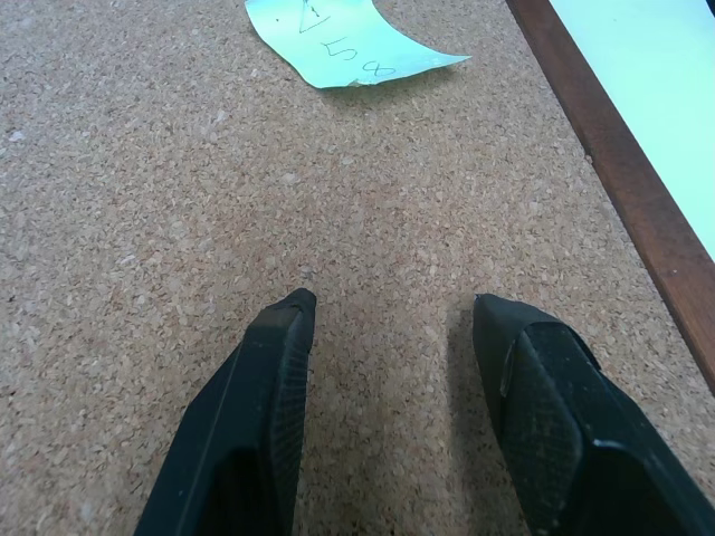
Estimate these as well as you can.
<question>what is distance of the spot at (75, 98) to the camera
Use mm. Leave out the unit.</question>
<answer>142</answer>
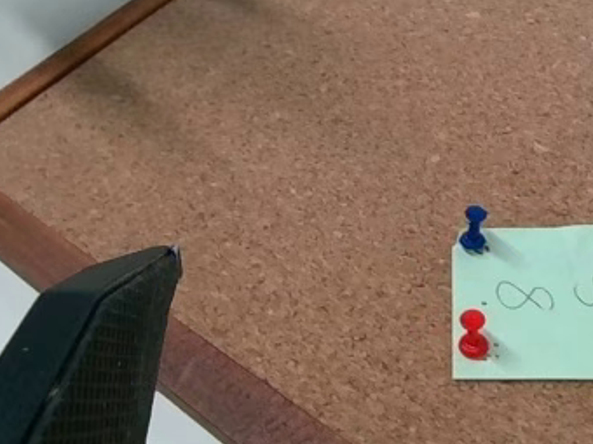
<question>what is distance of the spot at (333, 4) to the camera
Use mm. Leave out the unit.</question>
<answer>307</answer>
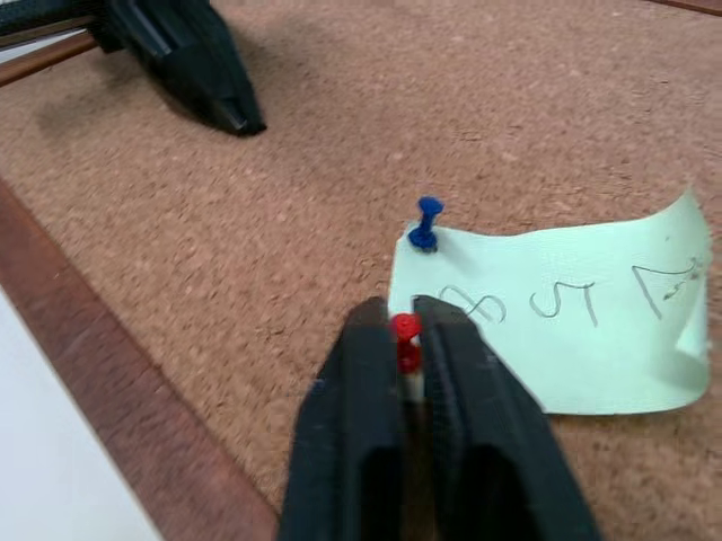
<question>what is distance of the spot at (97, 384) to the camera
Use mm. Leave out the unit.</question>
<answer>102</answer>
